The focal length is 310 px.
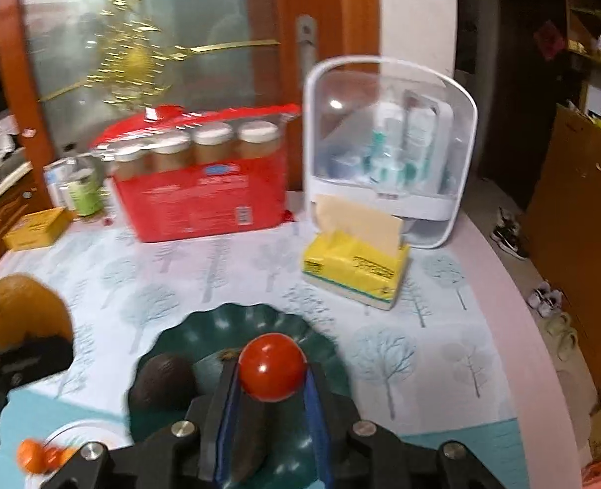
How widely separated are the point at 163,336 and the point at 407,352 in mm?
298

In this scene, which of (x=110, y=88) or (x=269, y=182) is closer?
(x=269, y=182)

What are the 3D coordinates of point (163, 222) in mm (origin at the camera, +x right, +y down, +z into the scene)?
(-233, -43, 481)

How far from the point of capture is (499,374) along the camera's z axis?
0.997 feet

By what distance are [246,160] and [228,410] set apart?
404 millimetres

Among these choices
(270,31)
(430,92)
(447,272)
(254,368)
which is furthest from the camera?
(270,31)

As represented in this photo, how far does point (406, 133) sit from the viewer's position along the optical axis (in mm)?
425

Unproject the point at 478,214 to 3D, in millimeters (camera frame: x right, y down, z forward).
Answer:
(1409, -281, 2103)

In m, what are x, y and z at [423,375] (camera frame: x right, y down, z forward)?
(0.148, 0.148, 0.312)

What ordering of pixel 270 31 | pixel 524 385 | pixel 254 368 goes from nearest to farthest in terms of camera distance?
pixel 254 368
pixel 524 385
pixel 270 31

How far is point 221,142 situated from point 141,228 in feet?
0.698

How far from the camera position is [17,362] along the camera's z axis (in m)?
0.074

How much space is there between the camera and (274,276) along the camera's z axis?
444 mm

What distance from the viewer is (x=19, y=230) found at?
0.509 metres

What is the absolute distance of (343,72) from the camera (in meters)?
0.403

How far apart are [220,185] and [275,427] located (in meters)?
0.351

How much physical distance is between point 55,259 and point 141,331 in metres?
0.340

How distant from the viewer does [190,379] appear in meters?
0.261

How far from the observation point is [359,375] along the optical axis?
31.5 cm

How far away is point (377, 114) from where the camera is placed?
1.532ft

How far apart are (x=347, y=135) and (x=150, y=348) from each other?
16.99 inches

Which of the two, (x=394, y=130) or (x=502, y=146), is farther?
(x=502, y=146)

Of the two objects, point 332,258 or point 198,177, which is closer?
point 332,258
